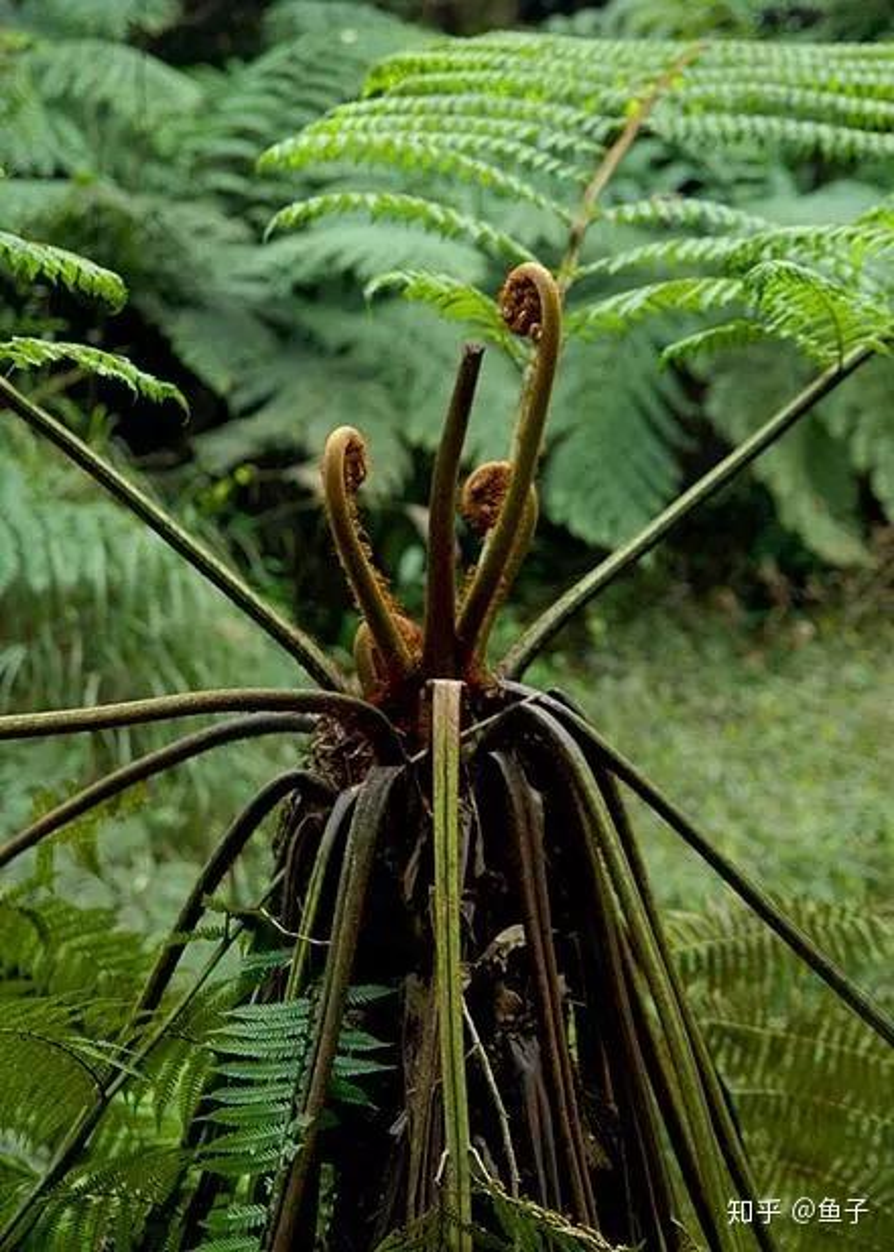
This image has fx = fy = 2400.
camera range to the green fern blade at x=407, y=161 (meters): 2.66
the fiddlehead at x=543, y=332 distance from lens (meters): 1.97
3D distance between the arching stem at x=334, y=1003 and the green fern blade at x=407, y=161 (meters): 1.17
